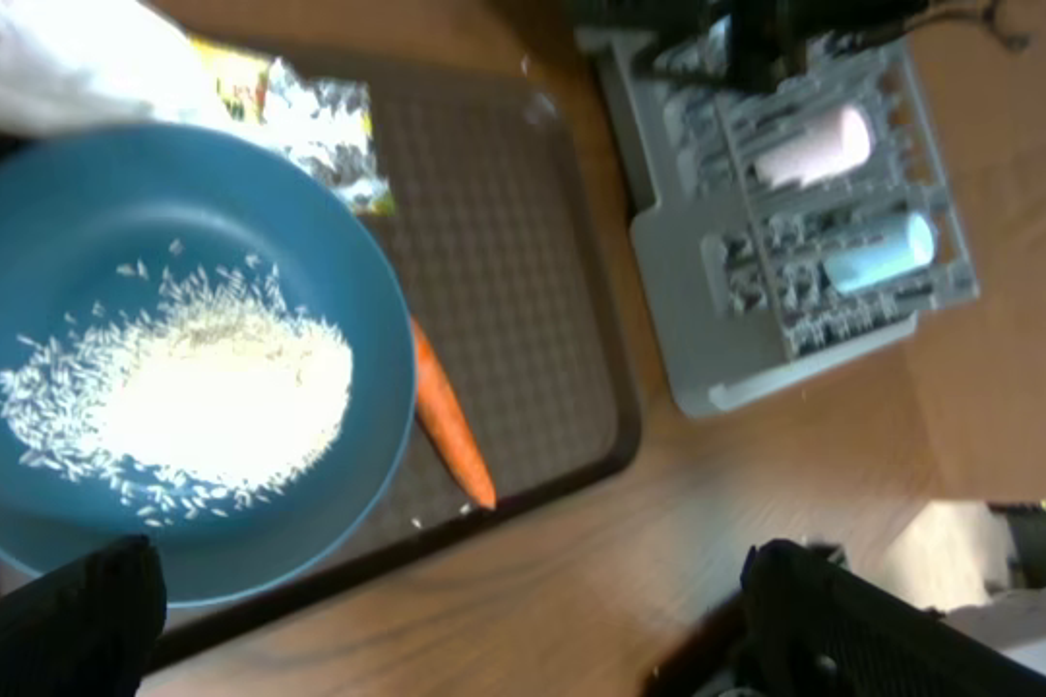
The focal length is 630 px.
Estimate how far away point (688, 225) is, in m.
0.487
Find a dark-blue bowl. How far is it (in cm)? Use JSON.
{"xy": [86, 204], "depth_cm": 27.2}
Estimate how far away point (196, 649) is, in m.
0.278
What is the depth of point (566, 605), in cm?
41.0
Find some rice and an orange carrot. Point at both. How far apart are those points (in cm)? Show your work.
Rice: pixel (181, 405), depth ≈ 29.2 cm
Orange carrot: pixel (442, 417), depth ≈ 35.6 cm
Offset in the image plane ≈ 12.1 cm
Depth offset = 35.6 − 29.2 = 6.4 cm
Total distance = √(offset in the image plane² + depth offset²) = √(12.1² + 6.4²) = 13.7 cm
